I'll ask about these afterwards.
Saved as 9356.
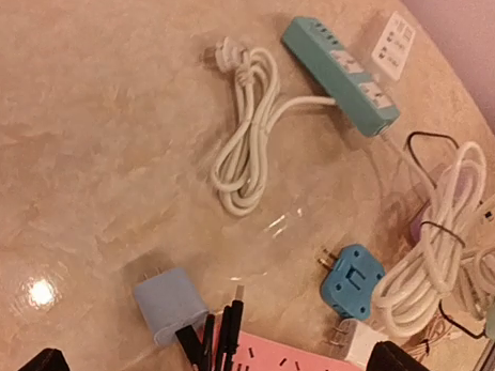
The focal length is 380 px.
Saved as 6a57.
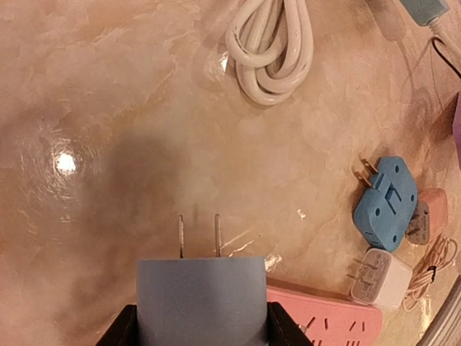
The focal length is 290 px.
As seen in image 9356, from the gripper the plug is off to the left.
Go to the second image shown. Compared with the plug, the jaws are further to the left in the image.
